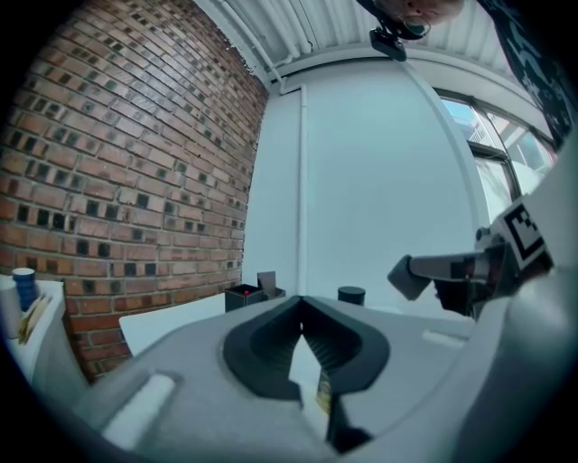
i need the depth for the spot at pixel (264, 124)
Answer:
Around 919 mm
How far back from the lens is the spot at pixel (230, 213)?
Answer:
Around 718 mm
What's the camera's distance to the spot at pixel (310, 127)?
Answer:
Around 761 mm
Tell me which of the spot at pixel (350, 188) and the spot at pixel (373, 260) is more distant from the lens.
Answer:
The spot at pixel (350, 188)
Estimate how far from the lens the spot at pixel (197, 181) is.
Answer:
Around 521 mm
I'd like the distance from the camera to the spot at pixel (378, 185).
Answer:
Around 570 mm
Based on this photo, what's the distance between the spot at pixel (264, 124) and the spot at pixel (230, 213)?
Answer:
Around 785 mm
